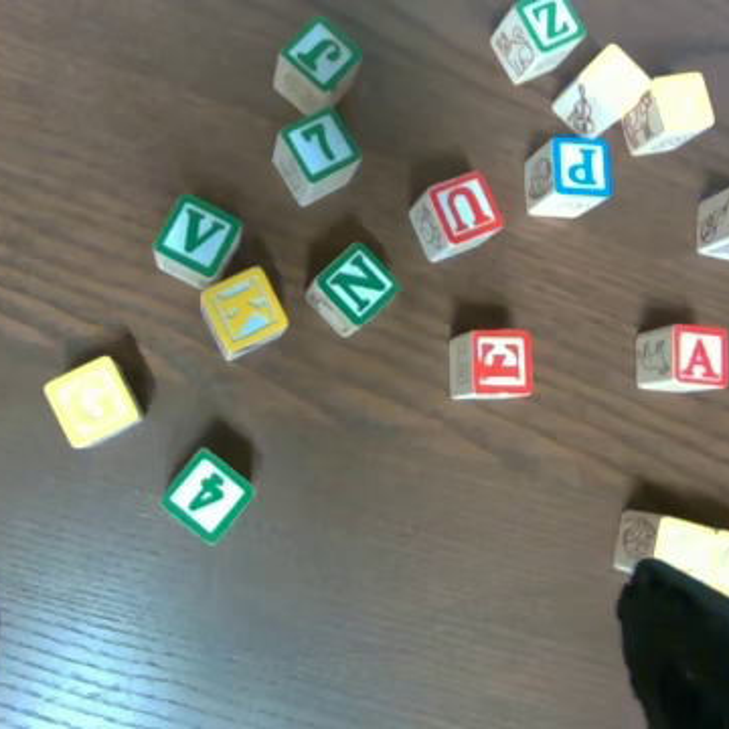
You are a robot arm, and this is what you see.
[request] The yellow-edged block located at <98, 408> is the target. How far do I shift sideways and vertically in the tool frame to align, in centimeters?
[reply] Shift 8.5cm left and 6.5cm down.
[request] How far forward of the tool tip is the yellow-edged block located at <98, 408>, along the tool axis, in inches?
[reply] I'd say 6.7in.
